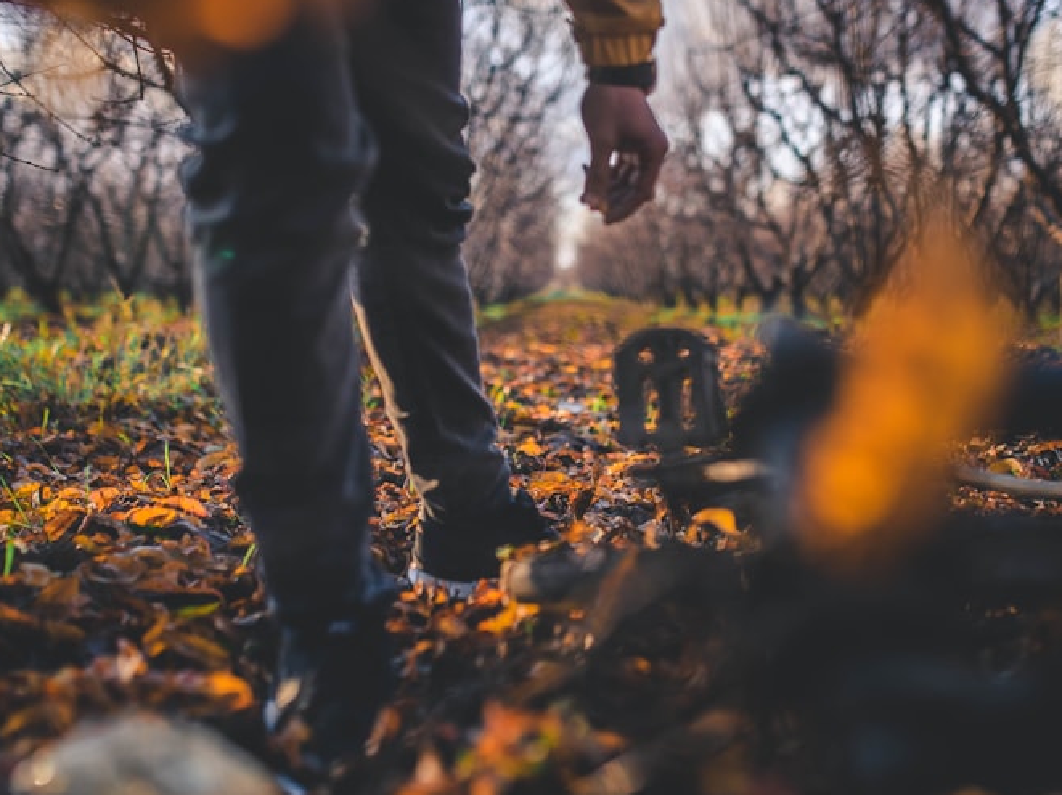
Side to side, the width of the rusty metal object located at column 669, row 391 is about 123 mm.
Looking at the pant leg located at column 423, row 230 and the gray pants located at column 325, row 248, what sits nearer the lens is the gray pants.
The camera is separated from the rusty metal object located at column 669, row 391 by 1116 mm.
